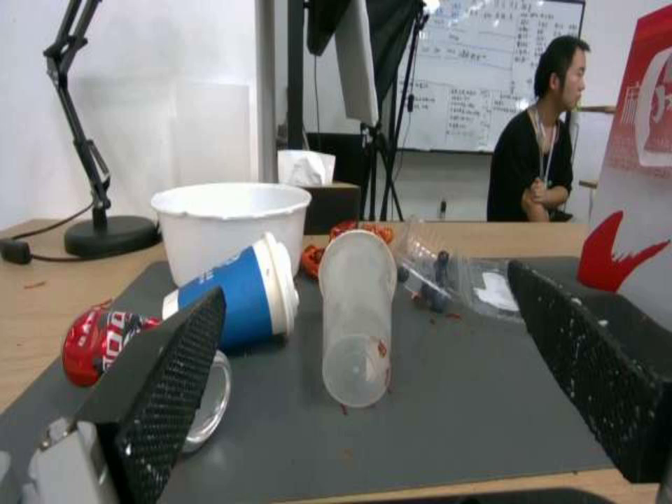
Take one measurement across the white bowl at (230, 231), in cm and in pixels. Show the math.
True size ~ 18.5 cm
Endpoints: (163, 238), (304, 224)
Size in the image = sqrt((304 - 163)**2 + (238 - 224)**2) = 142 px
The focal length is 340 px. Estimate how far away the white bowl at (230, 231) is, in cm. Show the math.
Depth = focal length * true size / size in the image = 340 * 18.5 / 142 = 44.3 cm
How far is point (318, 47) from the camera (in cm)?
129.7
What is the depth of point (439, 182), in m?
2.964
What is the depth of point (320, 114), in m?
2.656
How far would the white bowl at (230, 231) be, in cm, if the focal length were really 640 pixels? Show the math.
Depth = focal length * true size / size in the image = 640 * 18.5 / 142 = 83.4 cm
